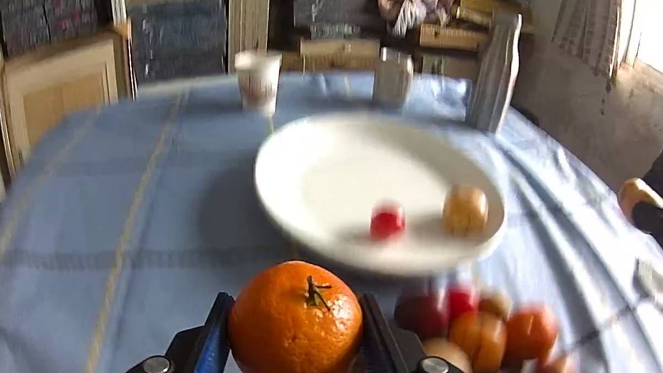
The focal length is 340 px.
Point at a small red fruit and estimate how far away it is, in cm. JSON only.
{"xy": [388, 221], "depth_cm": 27.5}
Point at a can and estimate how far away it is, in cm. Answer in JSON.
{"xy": [394, 77], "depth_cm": 50.6}
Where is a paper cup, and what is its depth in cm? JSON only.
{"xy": [257, 83], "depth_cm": 47.7}
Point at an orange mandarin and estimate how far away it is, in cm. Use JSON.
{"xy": [295, 328], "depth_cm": 9.3}
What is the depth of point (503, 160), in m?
0.429
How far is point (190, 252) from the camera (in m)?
0.285
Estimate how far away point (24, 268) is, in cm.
25.2
